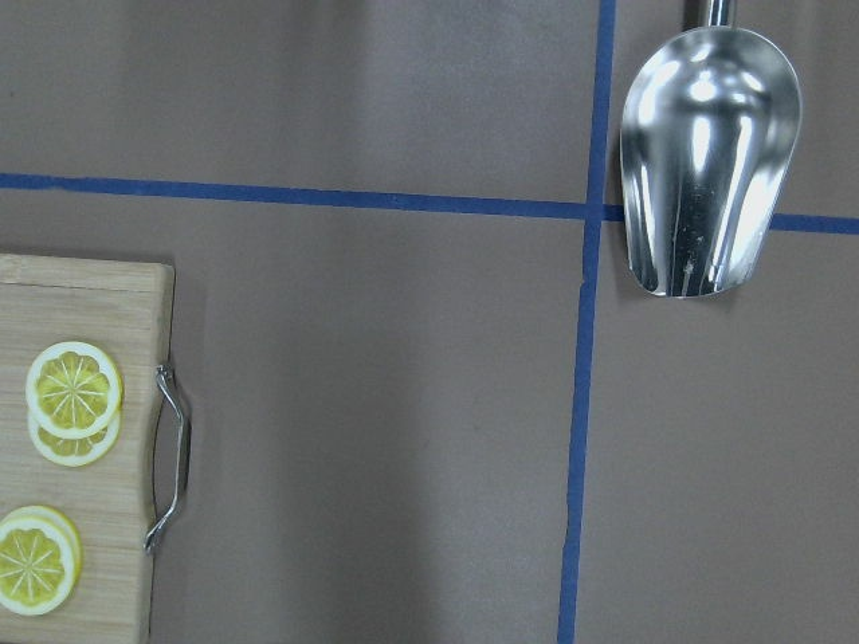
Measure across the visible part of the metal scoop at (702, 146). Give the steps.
True size ~ 15.7 cm
Opposite edges: (653, 294), (742, 28)
Size in pixels = sqrt((742 - 653)**2 + (294 - 28)**2) = 280 px
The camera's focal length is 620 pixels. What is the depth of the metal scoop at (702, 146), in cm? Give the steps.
Distance from the camera = focal length * true size / size in pixels = 620 * 15.7 / 280 = 34.8 cm
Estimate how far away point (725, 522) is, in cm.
37.6
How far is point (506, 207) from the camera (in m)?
0.388
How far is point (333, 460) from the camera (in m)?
0.390
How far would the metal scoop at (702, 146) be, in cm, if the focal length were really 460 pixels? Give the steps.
Distance from the camera = focal length * true size / size in pixels = 460 * 15.7 / 280 = 25.8 cm
